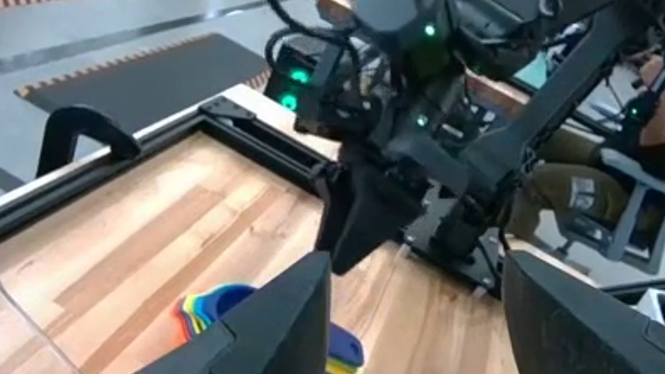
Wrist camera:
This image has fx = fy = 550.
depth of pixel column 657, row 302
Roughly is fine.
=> 54 cm
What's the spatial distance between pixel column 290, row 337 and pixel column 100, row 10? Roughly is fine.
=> 331 cm
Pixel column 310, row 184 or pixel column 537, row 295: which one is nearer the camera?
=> Pixel column 537, row 295
